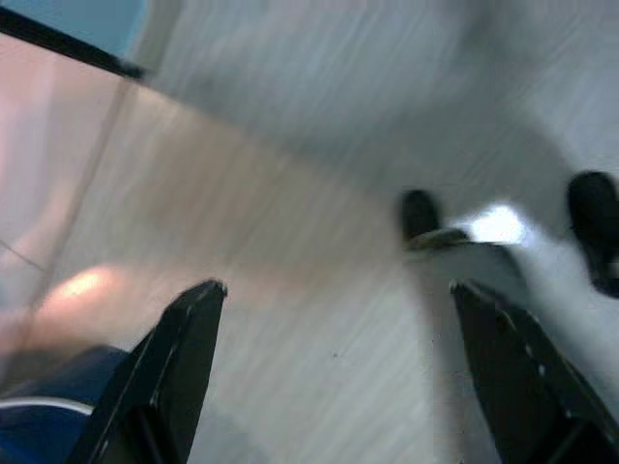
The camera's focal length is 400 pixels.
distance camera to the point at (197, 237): 0.701 m.
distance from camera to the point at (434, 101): 0.577 m.
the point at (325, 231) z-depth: 0.647 m.
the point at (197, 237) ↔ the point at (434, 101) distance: 0.450 m.
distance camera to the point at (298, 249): 0.664 m.
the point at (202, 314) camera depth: 0.092 m.
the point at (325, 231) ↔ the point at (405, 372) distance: 0.277 m.
